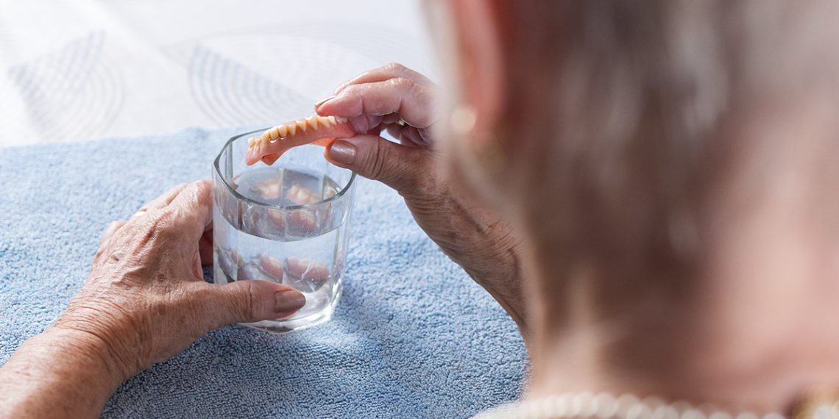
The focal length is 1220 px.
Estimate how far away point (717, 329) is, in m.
0.40
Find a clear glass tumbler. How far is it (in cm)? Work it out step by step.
Location: (282, 226)
Opposite edges: (249, 133), (317, 323)
Size in pixels = √((317 − 249)² + (323 − 133)²) = 202 px
Actual size ≈ 10.0 cm
Distance from the camera = focal length × actual size ÷ size in pixels = 1220 × 10.0 ÷ 202 = 60.4 cm
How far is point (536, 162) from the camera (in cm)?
39.2
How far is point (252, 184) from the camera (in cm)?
62.0
